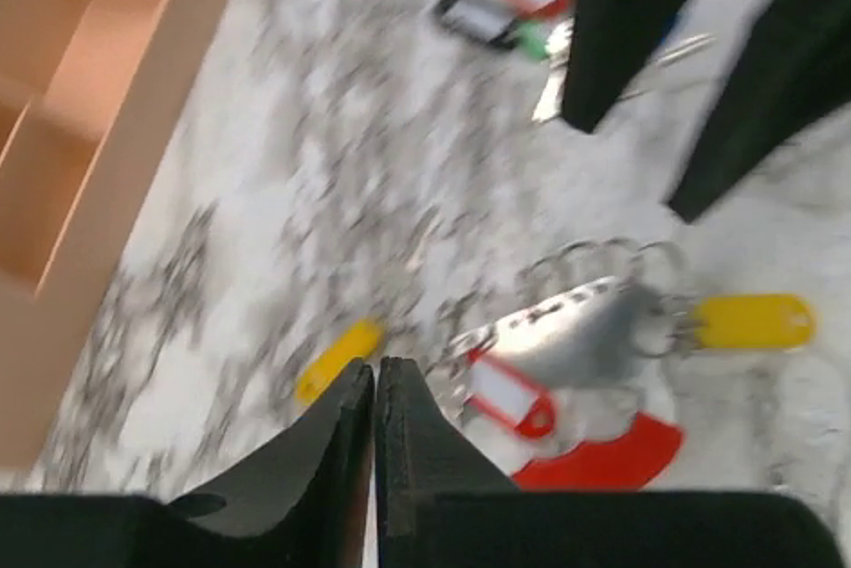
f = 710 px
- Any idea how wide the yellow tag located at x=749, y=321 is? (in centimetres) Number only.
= 2.1
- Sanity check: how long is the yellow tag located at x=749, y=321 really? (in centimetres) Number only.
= 4.5
